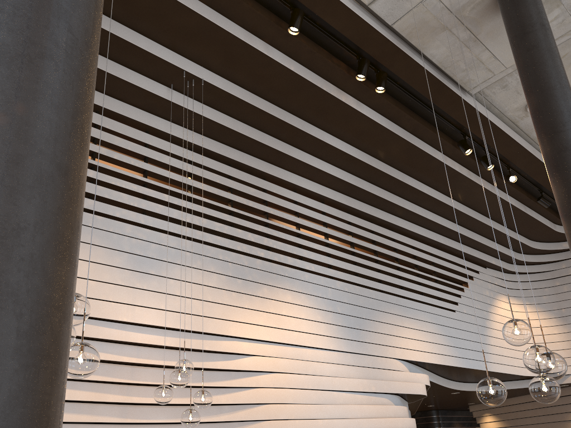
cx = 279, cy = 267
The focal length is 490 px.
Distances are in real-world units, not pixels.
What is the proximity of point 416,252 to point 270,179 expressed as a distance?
351cm

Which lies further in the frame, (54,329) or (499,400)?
(499,400)

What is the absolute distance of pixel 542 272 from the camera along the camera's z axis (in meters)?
11.4

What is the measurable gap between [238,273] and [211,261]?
1.33 feet

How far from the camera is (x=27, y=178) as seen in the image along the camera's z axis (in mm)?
836

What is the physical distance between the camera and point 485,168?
26.1ft

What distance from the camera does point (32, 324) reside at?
0.78m

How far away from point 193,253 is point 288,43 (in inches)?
103

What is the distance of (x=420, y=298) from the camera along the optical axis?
853 centimetres

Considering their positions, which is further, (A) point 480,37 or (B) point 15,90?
(A) point 480,37

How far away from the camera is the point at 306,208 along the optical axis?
7.25 m

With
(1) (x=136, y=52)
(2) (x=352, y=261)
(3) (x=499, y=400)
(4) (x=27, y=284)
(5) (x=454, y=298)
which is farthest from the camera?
(5) (x=454, y=298)

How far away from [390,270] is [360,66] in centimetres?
348

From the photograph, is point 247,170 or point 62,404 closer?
point 62,404

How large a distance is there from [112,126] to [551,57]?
4485 millimetres

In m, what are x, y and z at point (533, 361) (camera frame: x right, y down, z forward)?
(1.46, 0.54, 2.82)

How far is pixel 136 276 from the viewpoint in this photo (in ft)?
16.2

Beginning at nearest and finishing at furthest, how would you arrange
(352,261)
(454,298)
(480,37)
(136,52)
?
(136,52) → (480,37) → (352,261) → (454,298)

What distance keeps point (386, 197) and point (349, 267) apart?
1.48 metres

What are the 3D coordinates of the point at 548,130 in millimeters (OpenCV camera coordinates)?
(2422, -1233, 4423)

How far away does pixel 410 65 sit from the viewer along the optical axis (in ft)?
19.7

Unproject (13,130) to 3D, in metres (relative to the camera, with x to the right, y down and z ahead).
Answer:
(-0.46, -0.23, 0.84)

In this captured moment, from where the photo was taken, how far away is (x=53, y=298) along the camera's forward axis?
0.84m
